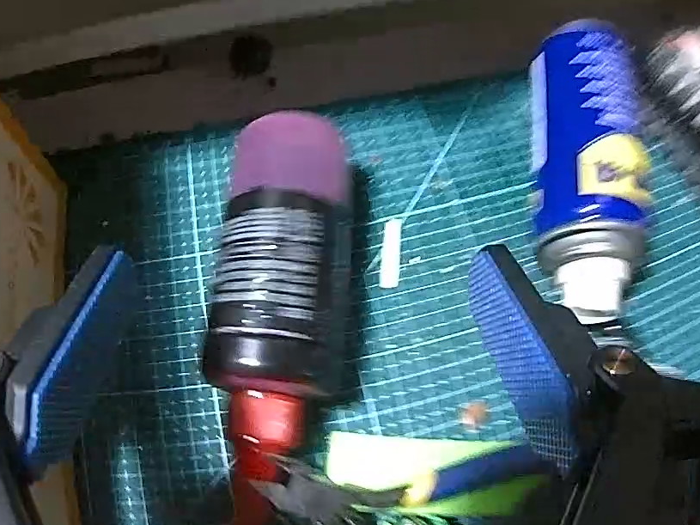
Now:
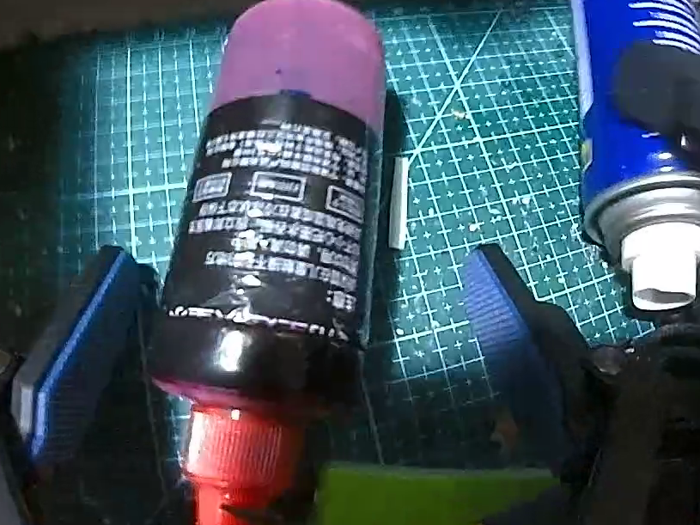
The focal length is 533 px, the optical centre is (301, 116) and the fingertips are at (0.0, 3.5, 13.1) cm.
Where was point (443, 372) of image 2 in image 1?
[426, 374]
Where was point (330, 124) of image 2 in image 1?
[306, 206]
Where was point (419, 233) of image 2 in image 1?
[408, 275]
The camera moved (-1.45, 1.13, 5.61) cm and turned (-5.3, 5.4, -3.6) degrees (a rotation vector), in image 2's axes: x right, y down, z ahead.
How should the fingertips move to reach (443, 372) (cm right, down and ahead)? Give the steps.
Match in image 1: (426, 374)
Lens distortion: large, but it mostly cancels out here
With the camera's turn undone = (426, 374) rotated by (5.3, -5.4, 3.6) degrees = (356, 317)
Parallax in x = 356 - 443 = -87 px
Pixels from centre = 356 - 301 = 55 px
Depth = (focal length × move right - pixels from centre × move ahead) / parallax = (533 × (-1.45) - 55 × 5.61) / (-87) = (-772.85 - 308.55) / (-87) = -1081.4 / (-87) = 12.4 cm
Right of the camera ≈ 3.7 cm
Down from the camera ≈ 6.7 cm
From the fingertips = (right, down, depth) - fingertips = (3.7, 6.7, 12.4) - (0.0, 3.5, 13.1) = (3.7, 3.2, -0.7) cm
If I closed now, would that point be between the fingertips? no
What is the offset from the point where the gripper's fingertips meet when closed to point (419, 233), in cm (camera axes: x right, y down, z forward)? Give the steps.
Match in image 1: (408, 275)
Lens distortion: small
With the camera's turn undone = (408, 275) rotated by (5.3, -5.4, 3.6) degrees = (346, 225)
Parallax in x = 346 - 419 = -73 px
Pixels from centre = 346 - 301 = 45 px
Depth = (focal length × move right - pixels from centre × move ahead) / parallax = (533 × (-1.45) - 45 × 5.61) / (-73) = (-772.85 - 252.45) / (-73) = -1025.3 / (-73) = 14.0 cm
Right of the camera ≈ 3.2 cm
Down from the camera ≈ 3.2 cm
From the fingertips = (right, down, depth) - fingertips = (3.2, 3.2, 14.0) - (0.0, 3.5, 13.1) = (3.2, -0.3, 0.9) cm
If I closed now, would that point be between the fingertips? maybe
